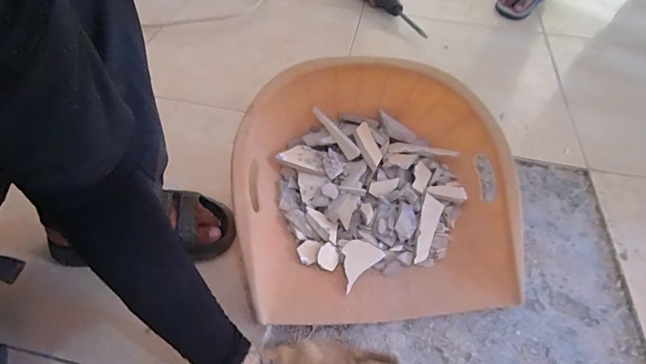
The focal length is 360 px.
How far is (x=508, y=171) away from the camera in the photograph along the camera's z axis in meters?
0.573

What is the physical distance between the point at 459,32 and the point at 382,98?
1.607 ft

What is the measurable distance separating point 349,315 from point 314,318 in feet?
0.163

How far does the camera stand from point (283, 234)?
56.0 cm

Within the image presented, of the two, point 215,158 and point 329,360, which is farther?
point 215,158

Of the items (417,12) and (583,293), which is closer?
(583,293)

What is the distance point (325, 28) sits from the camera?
1.101m

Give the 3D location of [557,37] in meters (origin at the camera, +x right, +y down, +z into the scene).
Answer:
(0.658, -0.406, 1.024)

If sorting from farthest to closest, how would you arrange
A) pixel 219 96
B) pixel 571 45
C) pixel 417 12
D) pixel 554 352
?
pixel 417 12
pixel 571 45
pixel 219 96
pixel 554 352

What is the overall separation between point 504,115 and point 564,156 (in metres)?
0.142

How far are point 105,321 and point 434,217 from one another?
488 mm

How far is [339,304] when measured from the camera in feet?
1.665

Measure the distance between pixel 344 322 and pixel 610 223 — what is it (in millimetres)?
482

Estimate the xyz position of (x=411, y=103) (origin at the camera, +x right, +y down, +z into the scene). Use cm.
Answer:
(15.7, -13.9, 64.5)

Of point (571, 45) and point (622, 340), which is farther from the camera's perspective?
point (571, 45)

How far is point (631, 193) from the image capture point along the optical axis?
0.658m

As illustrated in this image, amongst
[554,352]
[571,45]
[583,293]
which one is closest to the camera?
[554,352]

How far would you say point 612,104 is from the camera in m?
0.867

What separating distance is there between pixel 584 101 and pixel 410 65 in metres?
0.528

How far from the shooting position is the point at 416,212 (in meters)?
0.579

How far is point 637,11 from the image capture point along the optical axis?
1.043m

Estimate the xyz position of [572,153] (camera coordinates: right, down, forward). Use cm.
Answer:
(48.4, -5.4, 70.6)

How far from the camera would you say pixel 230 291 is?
520 millimetres
